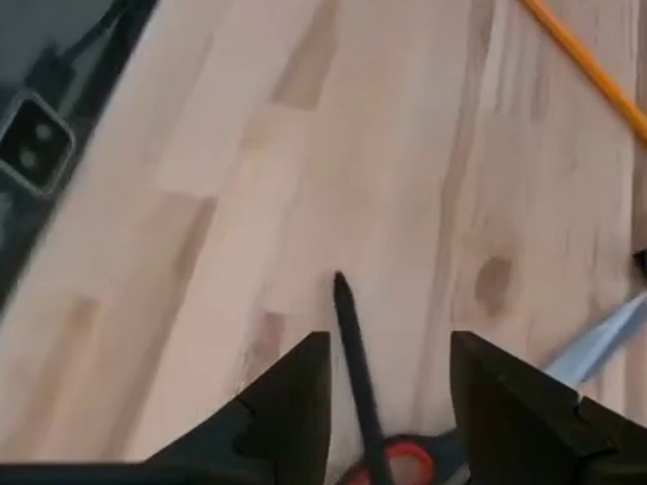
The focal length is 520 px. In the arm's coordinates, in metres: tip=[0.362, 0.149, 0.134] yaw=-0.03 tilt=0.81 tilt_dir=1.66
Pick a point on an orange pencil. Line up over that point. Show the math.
Orange pencil: at (593, 76)
Spot straight below the gripper: (408, 432)
Error right in the image ≈ 0.115 m
Error up in the image ≈ 0.198 m
Image right, in the arm's axes = (cos(yaw), sin(yaw)) = (cos(-0.03), sin(-0.03)) = (1.000, -0.030)
Image up, in the arm's axes = (-sin(yaw), cos(yaw)) = (0.030, 1.000)
Move = error right × image right + error up × image up = 0.115 × (1.000, -0.030) + 0.198 × (0.030, 1.000) = (0.121, 0.195) m
New position = tip + move = (0.362, 0.149) + (0.121, 0.195) = (0.483, 0.344) m
Distance to move = √(0.121² + 0.195²) = 0.229 m
Lined up before the move (within 0.02 m)? 0.229 ≥ 0.02, so no
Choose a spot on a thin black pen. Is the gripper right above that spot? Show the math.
Thin black pen: at (358, 392)
Spot straight below the gripper: (408, 432)
Error right in the image ≈ -0.023 m
Error up in the image ≈ 0.017 m
Image right, in the arm's axes = (cos(yaw), sin(yaw)) = (cos(-0.03), sin(-0.03)) = (1.000, -0.030)
Image up, in the arm's axes = (-sin(yaw), cos(yaw)) = (0.030, 1.000)
Move = error right × image right + error up × image up = -0.023 × (1.000, -0.030) + 0.017 × (0.030, 1.000) = (-0.022, 0.018) m
New position = tip + move = (0.362, 0.149) + (-0.022, 0.018) = (0.340, 0.167) m
Distance to move = √((-0.022)² + 0.018²) = 0.028 m
Lined up (within 0.02 m)? 0.028 ≥ 0.02, so no
